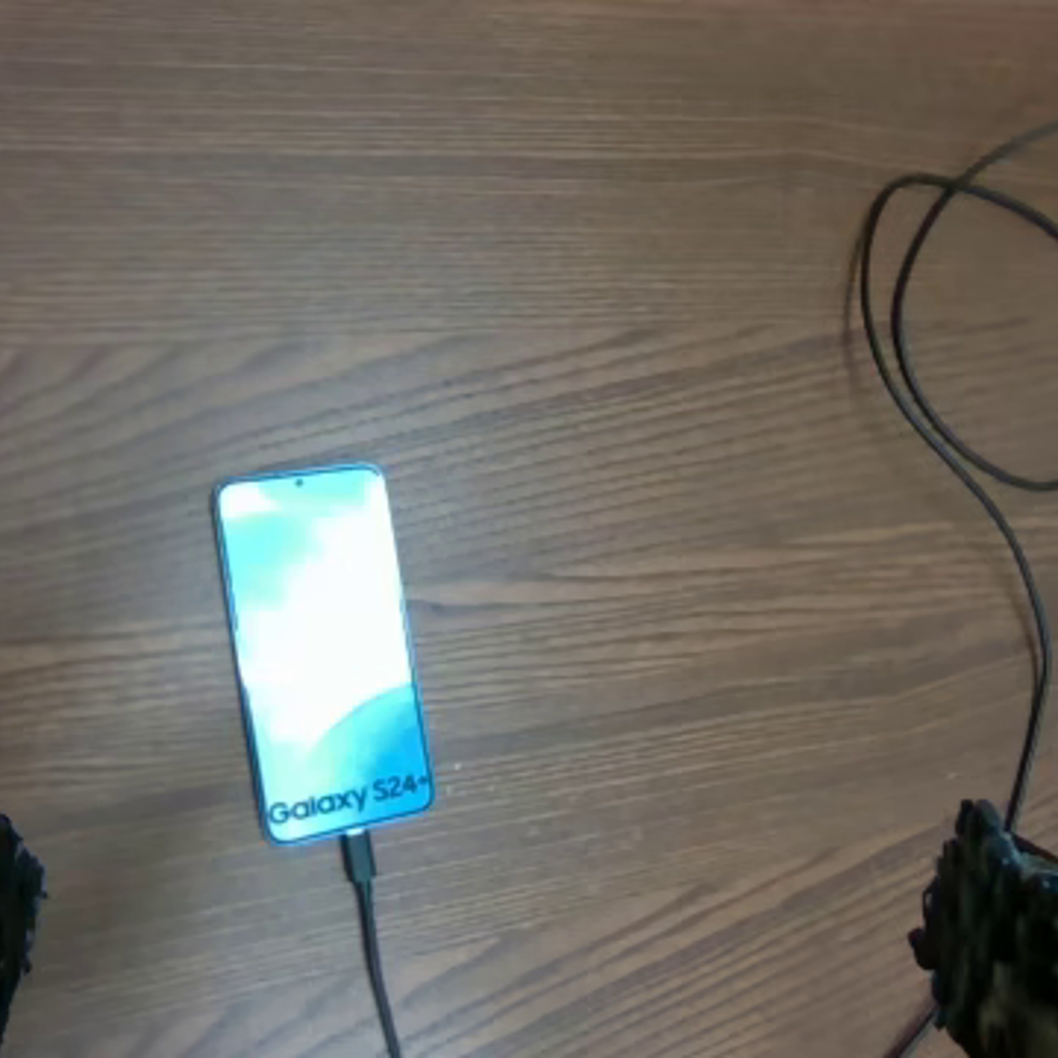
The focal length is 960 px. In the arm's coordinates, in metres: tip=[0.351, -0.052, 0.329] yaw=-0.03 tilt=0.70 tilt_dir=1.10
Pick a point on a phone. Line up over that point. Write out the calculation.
Phone: at (307, 533)
Going straight down, the gripper lands at: (228, 726)
Gap right in the image ≈ 0.029 m
Gap up in the image ≈ 0.084 m
Image right, in the arm's axes = (cos(yaw), sin(yaw)) = (cos(-0.03), sin(-0.03)) = (1.000, -0.030)
Image up, in the arm's axes = (-sin(yaw), cos(yaw)) = (0.030, 1.000)
Move = gap right * image right + gap up * image up = 0.029 * (1.000, -0.030) + 0.084 * (0.030, 1.000) = (0.032, 0.083) m
New position = tip + move = (0.351, -0.052) + (0.032, 0.083) = (0.383, 0.031) m
Length of the move = sqrt(0.032^2 + 0.083^2) = 0.089 m
Already lined up (within 0.02 m)? 0.089 >= 0.02, so no
